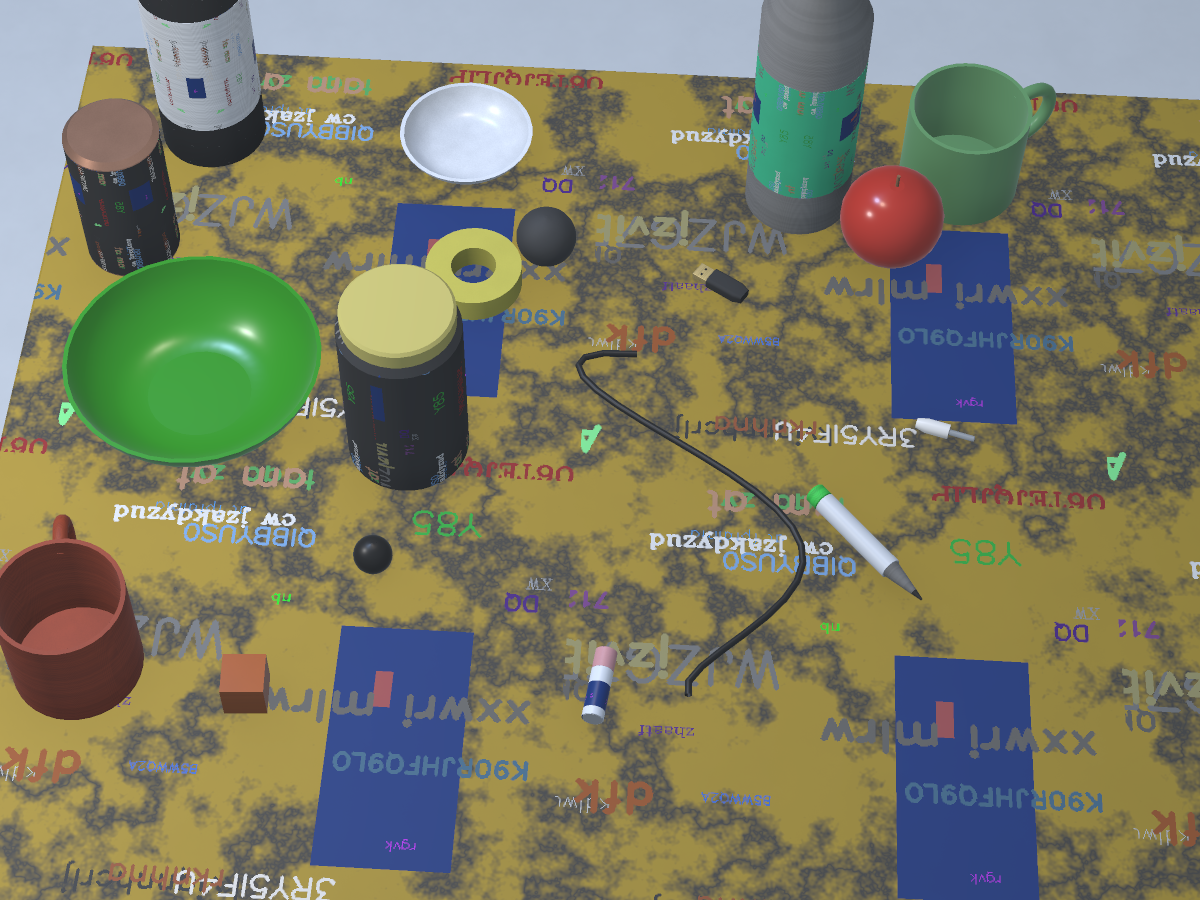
[request] What's the straight distance from the can located at (x=121, y=185) over to the mug located at (x=972, y=124) in feet? A rough figure will do. Number only.
[reply] 2
[request] What's the straight distance from the jar located at (x=403, y=376) over to the spot at (x=2, y=396) in feet? A rough figure will do. Number only.
[reply] 4
[request] What's the straight distance from the spot at (x=558, y=222) over to the spot at (x=973, y=406) in feet? A rough figure will do. Number only.
[reply] 1
[request] What's the straight distance from the spot at (x=251, y=702) over to the spot at (x=200, y=261) in feet? A rough figure will do. Number only.
[reply] 1
[request] What's the straight distance from the spot at (x=109, y=408) over to the spot at (x=1103, y=821) in feet? A rough figure will do. Number only.
[reply] 2
[request] Quick one: depth of the jar located at (x=403, y=376) in feet? A rough figure will do. Number only.
[reply] 5
[request] What depth does the camera see the mug located at (x=972, y=124) at in feet? A rough figure will do. Number only.
[reply] 6
[request] Is the camera more than 3 feet away from the can located at (x=121, y=185)? Return a boolean.
[reply] true
